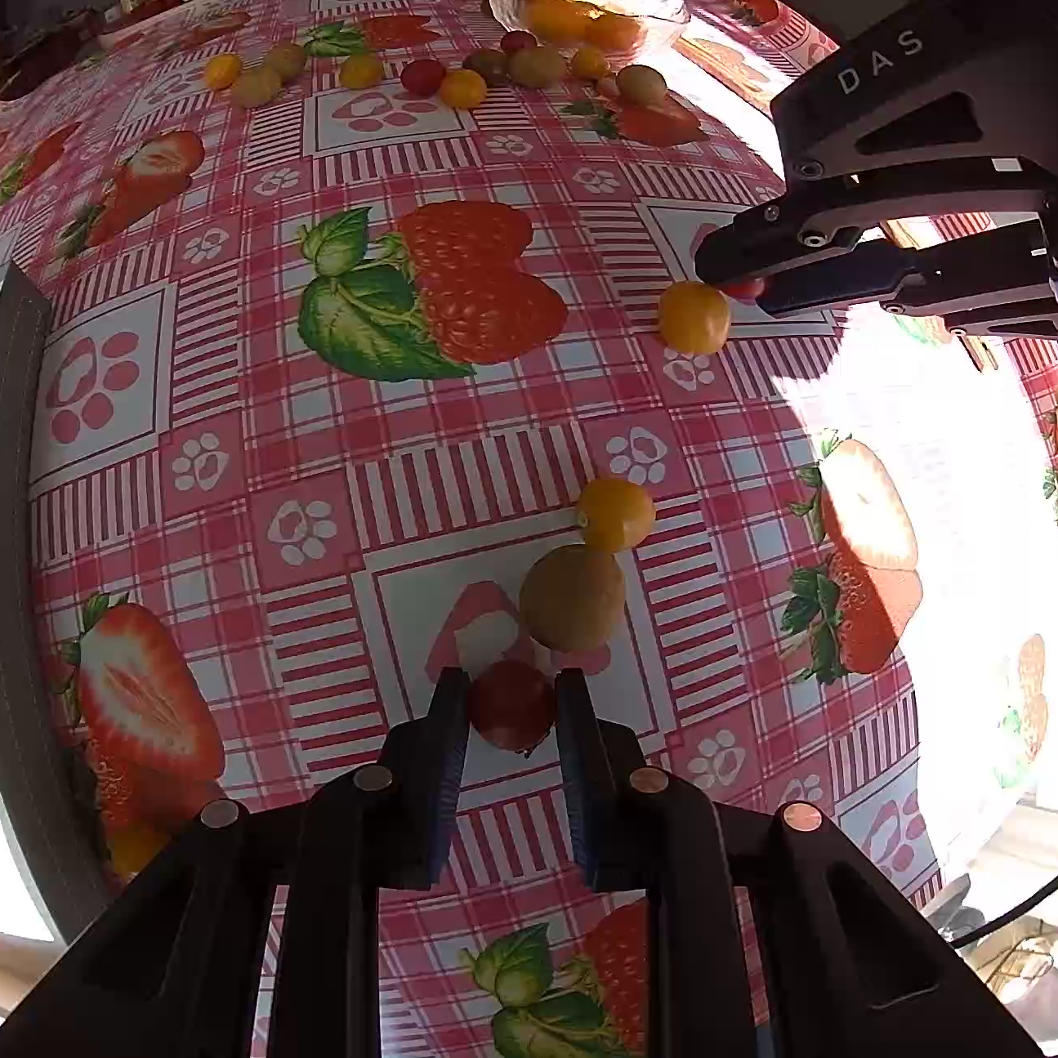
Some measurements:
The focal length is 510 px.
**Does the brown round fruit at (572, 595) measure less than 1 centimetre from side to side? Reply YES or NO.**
NO.

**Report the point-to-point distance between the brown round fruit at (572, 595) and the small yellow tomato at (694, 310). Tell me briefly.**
It's about 9.7 centimetres.

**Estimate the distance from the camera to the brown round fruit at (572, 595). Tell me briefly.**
I'd say 11.4 centimetres.

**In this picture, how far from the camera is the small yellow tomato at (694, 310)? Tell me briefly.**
13.5 centimetres or so.

